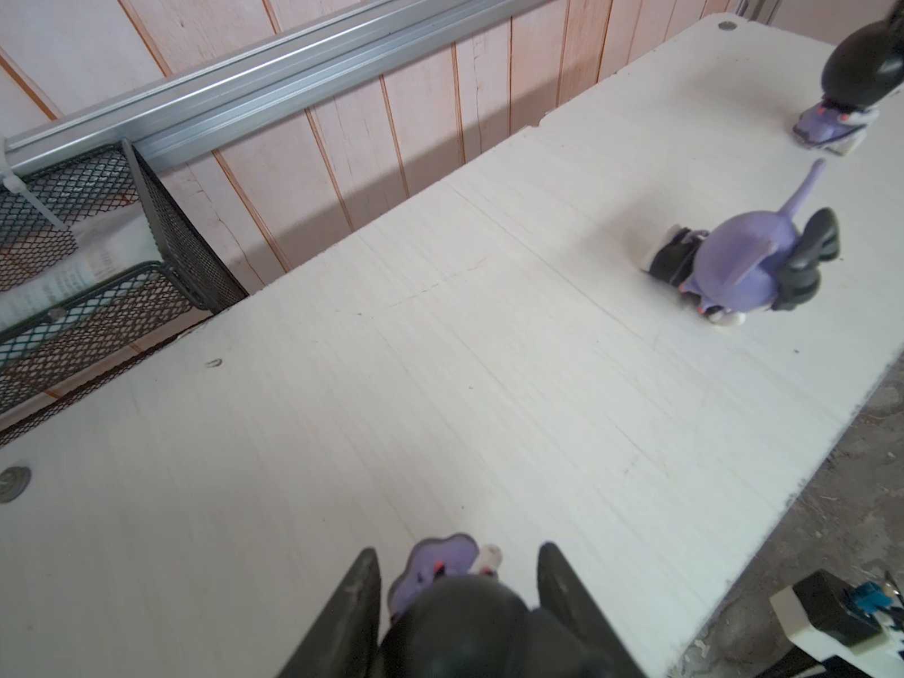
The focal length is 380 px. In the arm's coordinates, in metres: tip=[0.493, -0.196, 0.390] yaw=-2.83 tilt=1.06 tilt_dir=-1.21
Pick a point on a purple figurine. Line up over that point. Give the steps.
Purple figurine: at (746, 264)
Where the gripper would land: (467, 570)
Offset right in the picture ≈ 0.096 m
Offset up in the picture ≈ 0.079 m
Picture right, in the arm's axes = (cos(yaw), sin(yaw)) = (cos(-2.83), sin(-2.83)) = (-0.952, -0.307)
Picture up, in the arm's axes = (-sin(yaw), cos(yaw)) = (0.307, -0.952)
Move = offset right * picture right + offset up * picture up = 0.096 * (-0.952, -0.307) + 0.079 * (0.307, -0.952) = (-0.067, -0.105) m
Target = tip + move = (0.493, -0.196) + (-0.067, -0.105) = (0.426, -0.301) m
Distance to move = sqrt((-0.067)^2 + (-0.105)^2) = 0.125 m
Lined up already (within 0.02 m)? 0.125 >= 0.02, so no
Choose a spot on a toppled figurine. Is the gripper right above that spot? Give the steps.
Toppled figurine: at (885, 57)
Where the gripper would land: (467, 570)
Offset right in the picture ≈ 0.187 m
Offset up in the picture ≈ 0.177 m
Picture right, in the arm's axes = (cos(yaw), sin(yaw)) = (cos(-2.83), sin(-2.83)) = (-0.952, -0.307)
Picture up, in the arm's axes = (-sin(yaw), cos(yaw)) = (0.307, -0.952)
Move = offset right * picture right + offset up * picture up = 0.187 * (-0.952, -0.307) + 0.177 * (0.307, -0.952) = (-0.124, -0.226) m
Target = tip + move = (0.493, -0.196) + (-0.124, -0.226) = (0.369, -0.422) m
Distance to move = sqrt((-0.124)^2 + (-0.226)^2) = 0.258 m
Lined up (within 0.02 m)? 0.258 >= 0.02, so no
